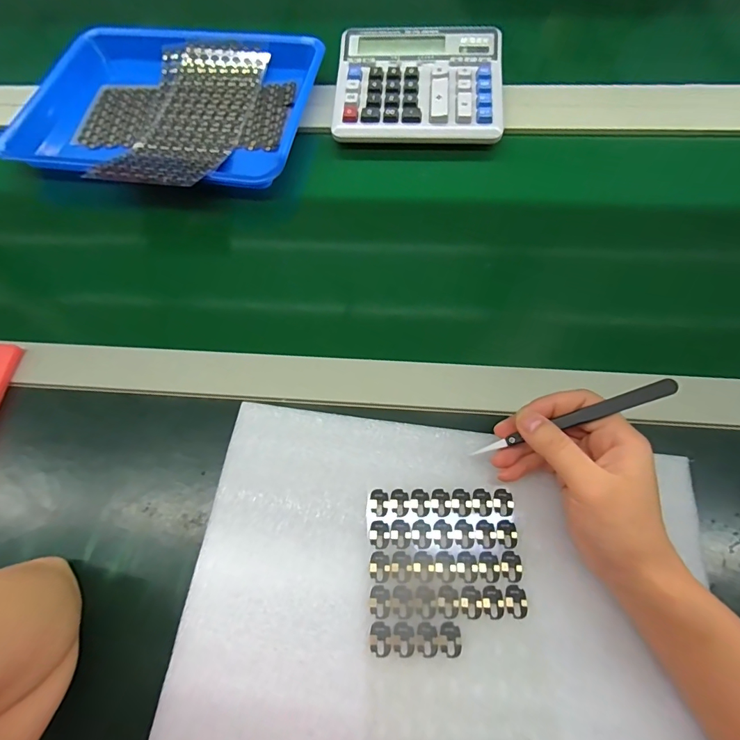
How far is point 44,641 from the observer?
0.711ft

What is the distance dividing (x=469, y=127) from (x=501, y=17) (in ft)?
2.431

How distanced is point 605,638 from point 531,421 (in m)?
0.146

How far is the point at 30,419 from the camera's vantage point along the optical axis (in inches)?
13.62

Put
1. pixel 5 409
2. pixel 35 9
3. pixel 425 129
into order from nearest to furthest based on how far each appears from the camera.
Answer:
pixel 5 409, pixel 425 129, pixel 35 9

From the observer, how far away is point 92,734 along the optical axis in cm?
24.7

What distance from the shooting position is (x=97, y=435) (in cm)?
34.0

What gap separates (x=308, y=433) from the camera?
0.317m

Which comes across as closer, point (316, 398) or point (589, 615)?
point (589, 615)

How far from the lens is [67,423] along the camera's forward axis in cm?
34.4

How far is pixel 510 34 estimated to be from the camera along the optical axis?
0.958 m

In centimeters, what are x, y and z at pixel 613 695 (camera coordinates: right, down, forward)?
(14.7, 19.7, 24.4)

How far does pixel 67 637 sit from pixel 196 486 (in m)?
0.111

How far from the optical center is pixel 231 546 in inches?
11.14

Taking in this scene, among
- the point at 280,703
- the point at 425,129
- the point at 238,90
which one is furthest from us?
the point at 238,90

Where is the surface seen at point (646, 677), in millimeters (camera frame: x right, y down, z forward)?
(169, 188, 247)

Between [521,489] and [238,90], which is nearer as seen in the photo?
[521,489]

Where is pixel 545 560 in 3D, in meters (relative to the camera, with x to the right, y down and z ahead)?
(0.119, 0.129, 0.273)

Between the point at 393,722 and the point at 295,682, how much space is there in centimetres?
6.3

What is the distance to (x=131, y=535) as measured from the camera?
11.97 inches

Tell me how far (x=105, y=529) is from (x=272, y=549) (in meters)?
0.137

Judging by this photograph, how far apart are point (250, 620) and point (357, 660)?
7.4cm

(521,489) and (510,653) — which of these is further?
(521,489)
